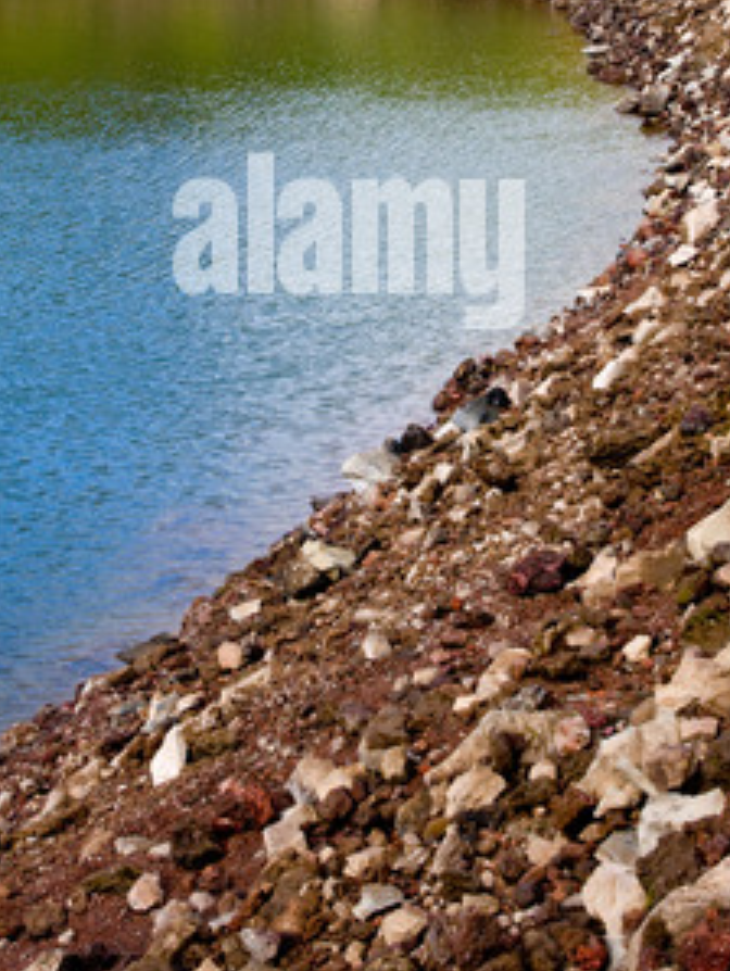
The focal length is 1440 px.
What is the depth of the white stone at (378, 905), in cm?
878.9
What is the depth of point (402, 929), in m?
8.453
